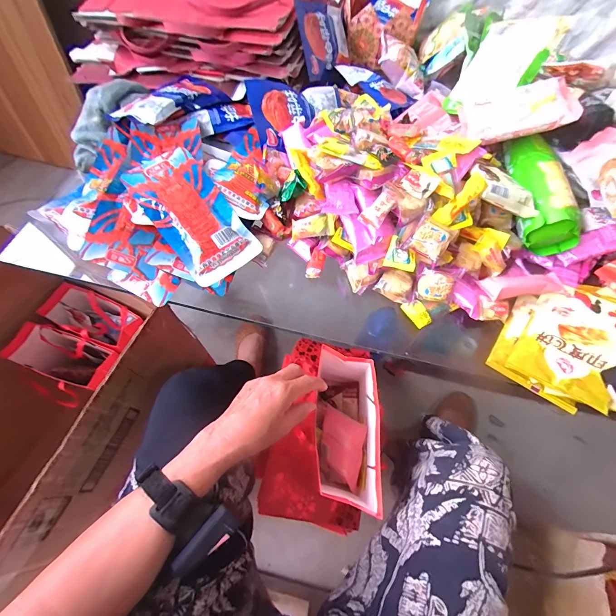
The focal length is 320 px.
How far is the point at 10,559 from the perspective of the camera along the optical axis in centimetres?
37.4

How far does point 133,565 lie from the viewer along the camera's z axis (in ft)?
0.94

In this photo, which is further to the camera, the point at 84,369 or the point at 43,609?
the point at 84,369

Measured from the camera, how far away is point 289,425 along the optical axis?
382mm

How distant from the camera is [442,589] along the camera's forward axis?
1.045 ft

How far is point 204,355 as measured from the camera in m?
0.71

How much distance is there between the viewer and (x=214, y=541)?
0.32 metres

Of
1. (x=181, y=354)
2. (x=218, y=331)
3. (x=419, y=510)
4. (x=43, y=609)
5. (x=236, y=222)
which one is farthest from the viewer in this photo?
(x=218, y=331)

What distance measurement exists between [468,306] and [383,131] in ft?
0.89

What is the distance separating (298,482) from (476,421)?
1.671 feet

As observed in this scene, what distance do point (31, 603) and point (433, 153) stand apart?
597mm

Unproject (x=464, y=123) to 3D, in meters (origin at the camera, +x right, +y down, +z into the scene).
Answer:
(0.235, -0.278, 0.486)

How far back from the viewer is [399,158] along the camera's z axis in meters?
0.40

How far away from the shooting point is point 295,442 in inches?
25.20

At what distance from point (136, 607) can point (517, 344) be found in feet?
1.65

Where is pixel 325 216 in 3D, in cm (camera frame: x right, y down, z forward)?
(2.4, -12.4, 43.7)

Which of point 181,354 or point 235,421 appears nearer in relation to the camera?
point 235,421

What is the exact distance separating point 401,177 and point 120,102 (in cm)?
50.4

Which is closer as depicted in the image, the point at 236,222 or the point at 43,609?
the point at 43,609

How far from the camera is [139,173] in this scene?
45.9cm

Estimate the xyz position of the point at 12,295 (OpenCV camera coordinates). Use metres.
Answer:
(-0.577, -0.024, 0.631)

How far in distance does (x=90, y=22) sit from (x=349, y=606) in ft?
3.31

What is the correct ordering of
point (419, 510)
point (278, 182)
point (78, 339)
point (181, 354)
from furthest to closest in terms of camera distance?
point (78, 339), point (181, 354), point (278, 182), point (419, 510)
